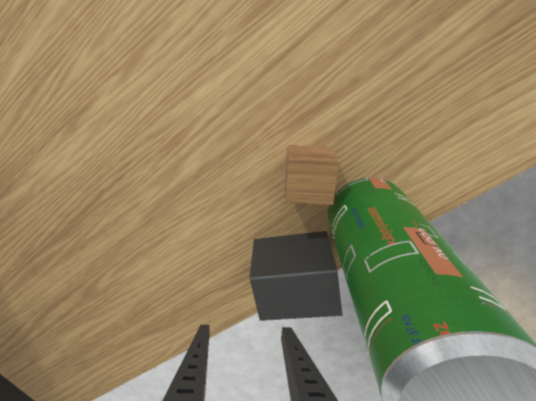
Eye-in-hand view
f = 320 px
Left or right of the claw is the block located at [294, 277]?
right
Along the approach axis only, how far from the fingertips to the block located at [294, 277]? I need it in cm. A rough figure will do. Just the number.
6
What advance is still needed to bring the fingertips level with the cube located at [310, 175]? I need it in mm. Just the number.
71
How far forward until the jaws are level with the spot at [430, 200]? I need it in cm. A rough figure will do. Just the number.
9
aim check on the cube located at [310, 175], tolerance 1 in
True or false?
false
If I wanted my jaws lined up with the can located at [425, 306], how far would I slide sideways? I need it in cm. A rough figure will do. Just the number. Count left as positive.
-6
